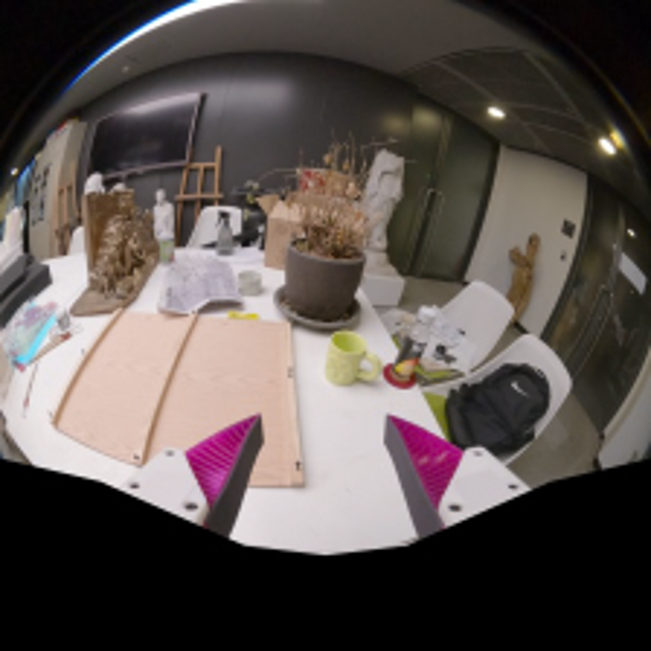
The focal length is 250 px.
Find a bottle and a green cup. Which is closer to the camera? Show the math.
Bottle: pixel (225, 239), depth ≈ 104.4 cm
Green cup: pixel (347, 370), depth ≈ 52.7 cm
Comparison: 52.7 < 104.4
Closer: green cup
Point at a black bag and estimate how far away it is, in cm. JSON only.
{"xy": [501, 411], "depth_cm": 70.3}
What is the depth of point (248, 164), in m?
2.108
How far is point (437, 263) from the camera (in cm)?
349.6
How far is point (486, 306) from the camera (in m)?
1.203
